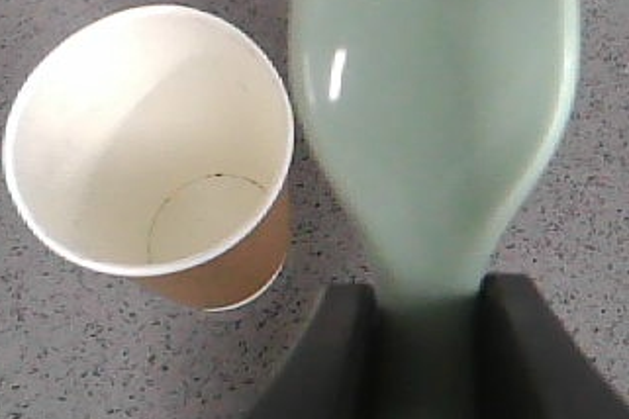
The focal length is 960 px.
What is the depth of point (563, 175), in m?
0.431
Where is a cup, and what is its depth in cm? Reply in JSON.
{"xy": [149, 138], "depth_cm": 37.7}
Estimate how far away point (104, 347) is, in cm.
39.7
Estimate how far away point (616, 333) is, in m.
0.401
